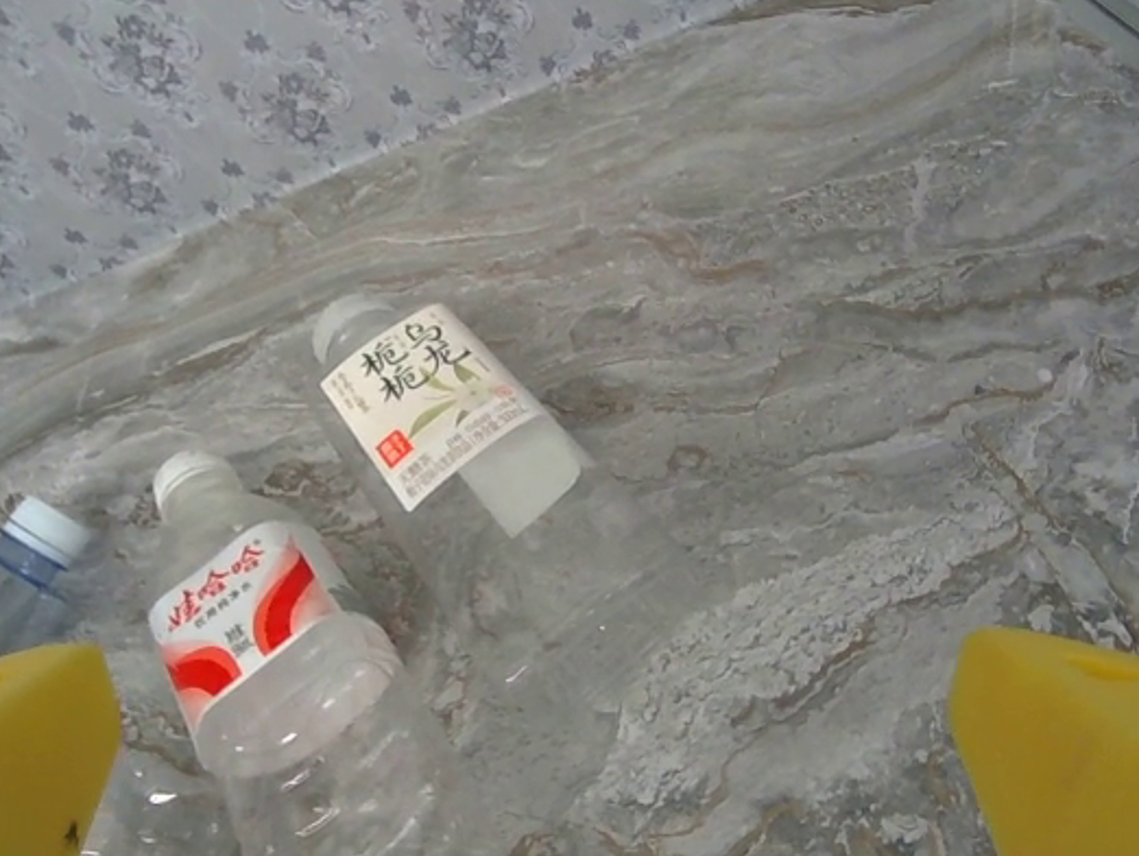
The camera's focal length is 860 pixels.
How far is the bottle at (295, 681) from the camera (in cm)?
24.9
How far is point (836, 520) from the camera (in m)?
0.282
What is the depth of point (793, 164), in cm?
38.7
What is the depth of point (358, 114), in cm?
51.5
